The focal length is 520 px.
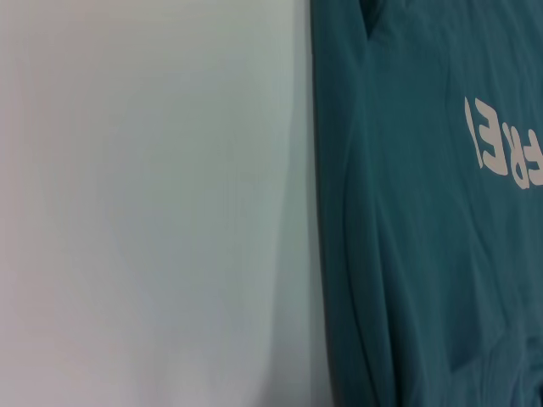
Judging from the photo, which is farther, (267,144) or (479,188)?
(479,188)

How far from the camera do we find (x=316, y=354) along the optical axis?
195 mm

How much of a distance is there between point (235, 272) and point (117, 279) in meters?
0.04

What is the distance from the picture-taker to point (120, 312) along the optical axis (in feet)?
0.48

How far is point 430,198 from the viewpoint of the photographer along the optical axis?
0.27 m

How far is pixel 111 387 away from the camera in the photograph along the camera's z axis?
0.14 meters

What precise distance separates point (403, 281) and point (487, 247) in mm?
108

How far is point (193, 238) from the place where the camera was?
0.17 metres

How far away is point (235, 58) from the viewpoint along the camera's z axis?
0.672 feet

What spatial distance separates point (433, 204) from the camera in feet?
0.89

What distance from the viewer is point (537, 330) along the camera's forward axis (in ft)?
1.06

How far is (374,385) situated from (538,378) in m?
0.17

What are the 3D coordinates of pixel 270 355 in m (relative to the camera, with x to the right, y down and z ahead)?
(0.001, 0.052, 0.180)

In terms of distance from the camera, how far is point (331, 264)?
0.688ft

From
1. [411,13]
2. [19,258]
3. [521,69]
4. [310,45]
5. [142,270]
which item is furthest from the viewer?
[521,69]

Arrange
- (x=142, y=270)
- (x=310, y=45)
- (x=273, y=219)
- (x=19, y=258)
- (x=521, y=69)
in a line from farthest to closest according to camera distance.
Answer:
(x=521, y=69) > (x=310, y=45) > (x=273, y=219) > (x=142, y=270) > (x=19, y=258)

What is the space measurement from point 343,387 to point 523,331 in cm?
16.3

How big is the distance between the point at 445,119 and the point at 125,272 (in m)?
0.23

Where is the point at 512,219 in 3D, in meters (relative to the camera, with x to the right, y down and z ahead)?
(0.163, 0.008, 0.344)

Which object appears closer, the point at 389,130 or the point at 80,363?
the point at 80,363

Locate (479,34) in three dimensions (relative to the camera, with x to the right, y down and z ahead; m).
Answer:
(0.160, -0.130, 0.392)

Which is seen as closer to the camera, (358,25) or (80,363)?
(80,363)

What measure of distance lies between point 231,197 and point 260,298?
3.8 centimetres
